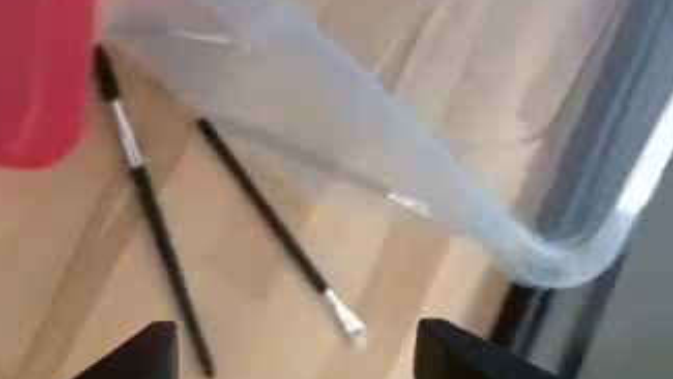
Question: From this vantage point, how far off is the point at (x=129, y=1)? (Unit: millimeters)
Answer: 295

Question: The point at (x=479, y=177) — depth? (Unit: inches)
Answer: 15.9

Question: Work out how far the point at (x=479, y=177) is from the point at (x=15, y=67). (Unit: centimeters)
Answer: 25.6

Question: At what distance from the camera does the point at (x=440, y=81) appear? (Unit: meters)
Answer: 0.390

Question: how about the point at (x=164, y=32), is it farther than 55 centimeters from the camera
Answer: Nope

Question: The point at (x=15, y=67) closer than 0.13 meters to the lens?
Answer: Nope

